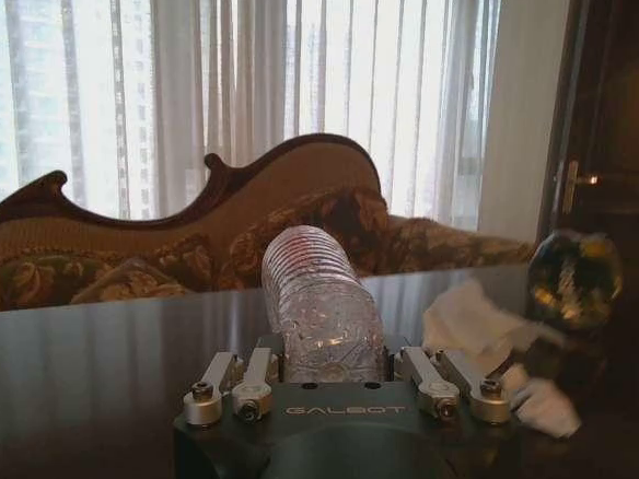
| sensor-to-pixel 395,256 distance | 5.6 ft |
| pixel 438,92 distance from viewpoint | 9.4 ft |
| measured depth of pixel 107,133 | 6.7 ft |
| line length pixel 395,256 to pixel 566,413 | 4.7 ft |
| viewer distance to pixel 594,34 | 6.4 ft |
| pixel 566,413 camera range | 0.9 ft |
